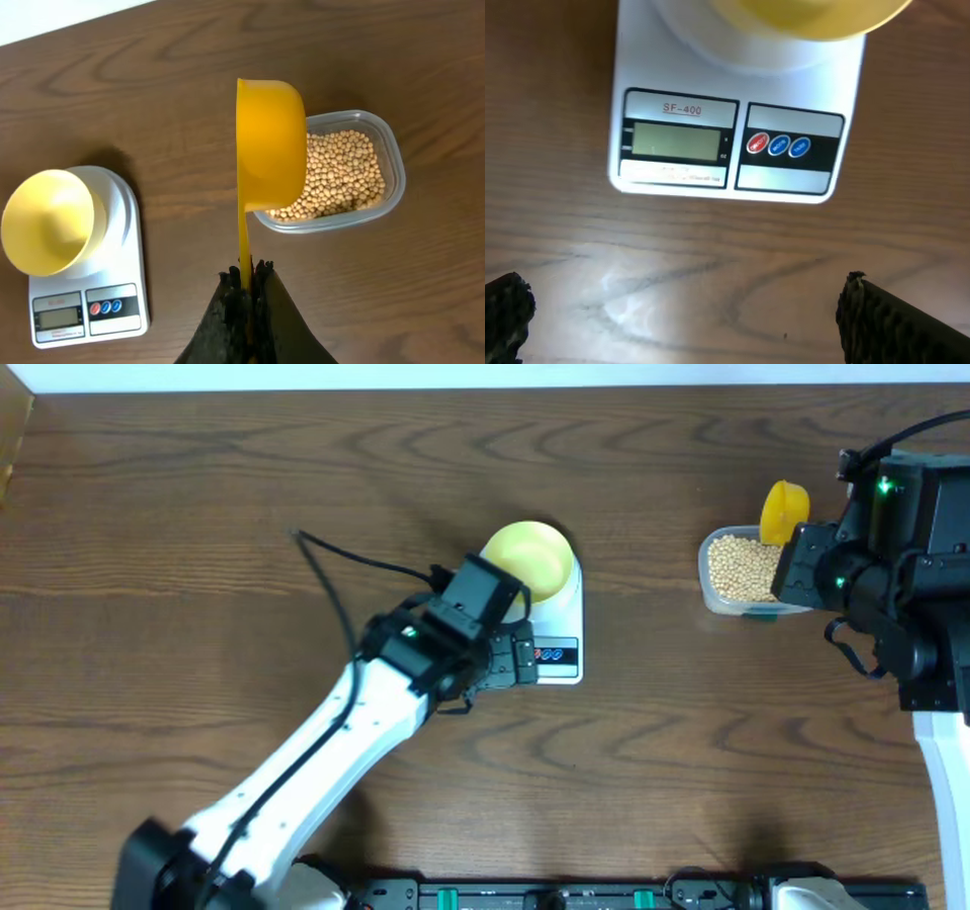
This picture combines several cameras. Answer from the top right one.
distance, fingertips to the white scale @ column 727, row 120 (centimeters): 13
